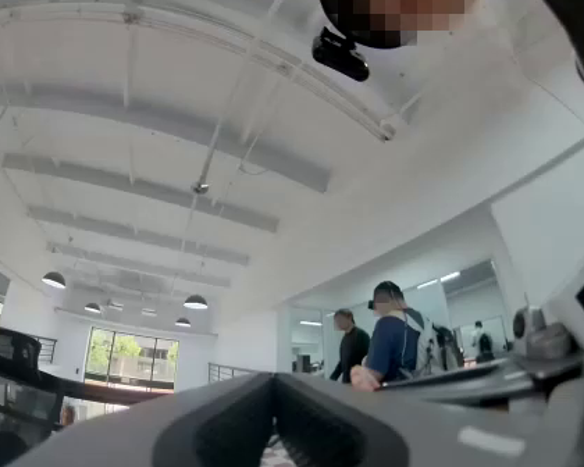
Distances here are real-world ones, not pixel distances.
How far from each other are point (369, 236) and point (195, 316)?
17.340 feet

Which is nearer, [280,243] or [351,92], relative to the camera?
[351,92]

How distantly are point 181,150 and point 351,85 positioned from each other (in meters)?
2.229

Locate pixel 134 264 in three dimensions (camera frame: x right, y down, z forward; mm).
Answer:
(-4031, 685, 4463)

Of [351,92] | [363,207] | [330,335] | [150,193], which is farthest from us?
[330,335]

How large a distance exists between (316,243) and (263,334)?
228.5 centimetres

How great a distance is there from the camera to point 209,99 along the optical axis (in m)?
2.098

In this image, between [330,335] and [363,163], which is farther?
[330,335]

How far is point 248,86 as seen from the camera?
2.028 m

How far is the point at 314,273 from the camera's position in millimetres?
3095

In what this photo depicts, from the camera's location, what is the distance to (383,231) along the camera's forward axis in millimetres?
2280

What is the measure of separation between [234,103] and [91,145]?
2.201 metres

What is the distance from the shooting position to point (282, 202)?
12.059ft

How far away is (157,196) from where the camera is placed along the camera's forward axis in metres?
3.120

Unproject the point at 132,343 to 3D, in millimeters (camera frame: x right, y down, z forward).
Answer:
(-4232, 2838, 4133)

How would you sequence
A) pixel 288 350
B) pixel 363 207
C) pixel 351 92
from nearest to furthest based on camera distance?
pixel 351 92 < pixel 363 207 < pixel 288 350

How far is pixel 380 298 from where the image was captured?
126.9 cm

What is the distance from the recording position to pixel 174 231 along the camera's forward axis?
13.431 feet

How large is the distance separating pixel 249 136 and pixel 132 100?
4.822 ft

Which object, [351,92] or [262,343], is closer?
[351,92]

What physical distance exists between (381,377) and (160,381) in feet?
19.431

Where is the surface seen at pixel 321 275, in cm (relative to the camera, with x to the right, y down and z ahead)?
(43.5, 59.9, 295.8)

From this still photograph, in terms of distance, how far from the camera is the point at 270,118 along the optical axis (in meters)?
2.360
